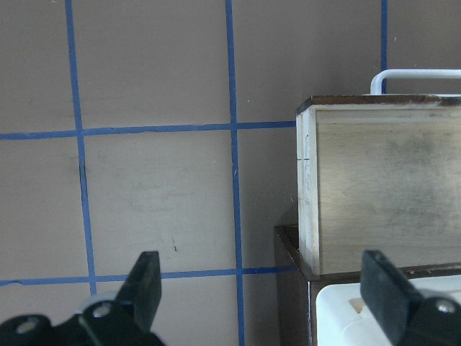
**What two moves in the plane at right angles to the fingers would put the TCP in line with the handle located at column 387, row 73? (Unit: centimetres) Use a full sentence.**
You point straight at the handle located at column 387, row 73 after moving 15.4 cm to the right and 10.1 cm up.

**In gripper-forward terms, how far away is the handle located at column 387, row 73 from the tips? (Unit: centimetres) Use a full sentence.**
Projected onto the approach axis, the distance from the fingertips to the handle located at column 387, row 73 comes to 25.1 cm.

